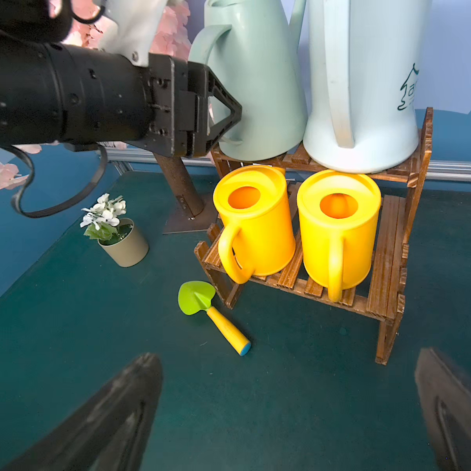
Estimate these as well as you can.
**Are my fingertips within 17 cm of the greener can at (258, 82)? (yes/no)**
No

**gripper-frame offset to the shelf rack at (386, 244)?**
Right 15.9 cm, down 11.1 cm, forward 27.4 cm

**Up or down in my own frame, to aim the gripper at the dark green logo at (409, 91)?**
Up

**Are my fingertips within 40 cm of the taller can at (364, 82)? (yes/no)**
Yes

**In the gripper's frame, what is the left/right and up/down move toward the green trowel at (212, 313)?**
Left 12.2 cm, down 27.5 cm

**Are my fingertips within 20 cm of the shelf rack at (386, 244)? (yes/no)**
No

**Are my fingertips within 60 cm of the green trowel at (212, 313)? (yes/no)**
Yes

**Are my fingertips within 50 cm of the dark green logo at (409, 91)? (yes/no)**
Yes

